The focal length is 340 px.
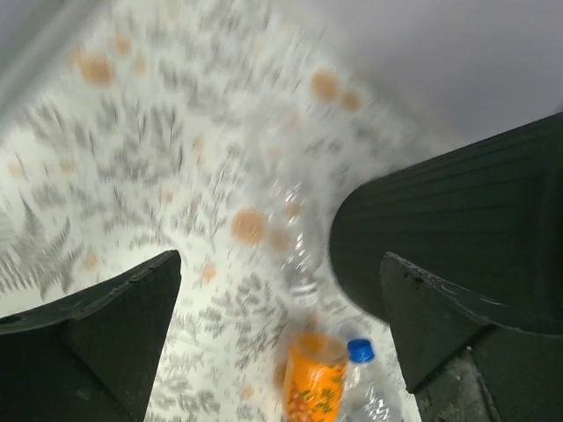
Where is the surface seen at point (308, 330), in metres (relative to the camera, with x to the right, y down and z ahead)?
(0.031, 0.140, 0.413)

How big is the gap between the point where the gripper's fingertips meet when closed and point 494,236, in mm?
131

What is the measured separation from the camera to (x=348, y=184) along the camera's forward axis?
43.9 cm

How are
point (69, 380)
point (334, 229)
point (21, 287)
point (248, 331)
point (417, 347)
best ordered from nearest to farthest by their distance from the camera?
point (69, 380) < point (417, 347) < point (21, 287) < point (248, 331) < point (334, 229)

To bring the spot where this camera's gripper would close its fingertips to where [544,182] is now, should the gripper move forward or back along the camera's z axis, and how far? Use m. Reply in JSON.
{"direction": "forward", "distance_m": 0.024}

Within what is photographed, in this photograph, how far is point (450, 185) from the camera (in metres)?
0.245

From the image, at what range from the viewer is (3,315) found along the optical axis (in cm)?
31.1

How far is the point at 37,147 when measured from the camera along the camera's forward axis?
0.325 metres

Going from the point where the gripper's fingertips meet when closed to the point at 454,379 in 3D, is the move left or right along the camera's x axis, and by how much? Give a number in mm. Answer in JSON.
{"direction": "right", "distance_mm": 44}

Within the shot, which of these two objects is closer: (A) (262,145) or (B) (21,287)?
(B) (21,287)

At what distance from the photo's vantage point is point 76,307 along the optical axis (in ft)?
0.276

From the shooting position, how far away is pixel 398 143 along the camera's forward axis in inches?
18.44

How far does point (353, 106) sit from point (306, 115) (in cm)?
6.9

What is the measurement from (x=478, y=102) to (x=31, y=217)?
52.2 centimetres

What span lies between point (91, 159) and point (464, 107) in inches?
17.88

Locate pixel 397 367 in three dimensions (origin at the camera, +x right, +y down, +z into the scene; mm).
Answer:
(153, 205, 454)

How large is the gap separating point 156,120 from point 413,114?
341mm

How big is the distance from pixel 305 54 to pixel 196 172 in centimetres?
20.4

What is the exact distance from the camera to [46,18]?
1.098 ft

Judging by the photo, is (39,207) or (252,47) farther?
(252,47)

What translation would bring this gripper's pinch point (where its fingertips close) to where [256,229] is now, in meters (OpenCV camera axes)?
(-0.028, -0.001, 0.247)

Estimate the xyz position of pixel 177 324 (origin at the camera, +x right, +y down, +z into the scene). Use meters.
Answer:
(-0.112, 0.118, 0.363)

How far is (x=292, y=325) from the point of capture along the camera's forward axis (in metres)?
0.406

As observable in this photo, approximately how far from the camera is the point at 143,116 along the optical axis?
1.178 ft

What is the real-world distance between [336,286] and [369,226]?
0.123 metres

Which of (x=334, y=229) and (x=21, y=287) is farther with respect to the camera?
(x=334, y=229)

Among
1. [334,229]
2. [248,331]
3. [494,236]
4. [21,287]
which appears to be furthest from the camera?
[334,229]
